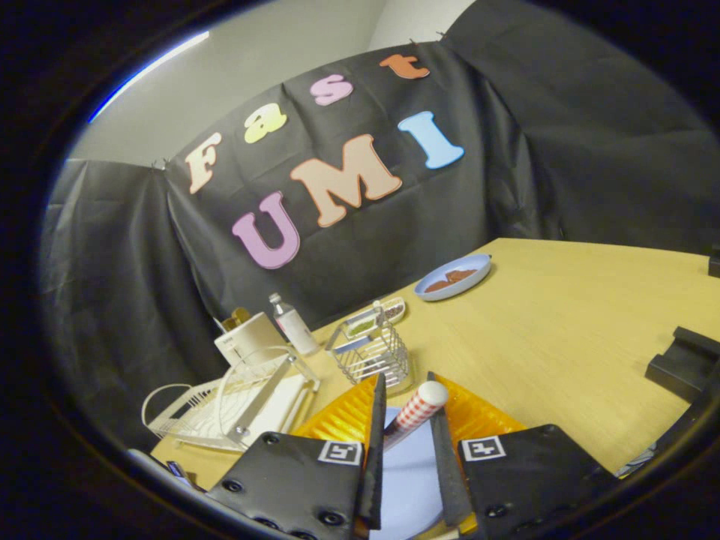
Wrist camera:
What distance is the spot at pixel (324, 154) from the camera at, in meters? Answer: 0.899 meters
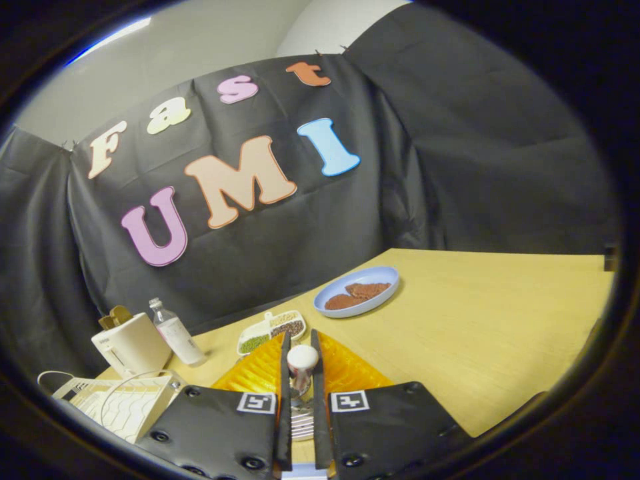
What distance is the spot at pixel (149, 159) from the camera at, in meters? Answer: 0.660 meters
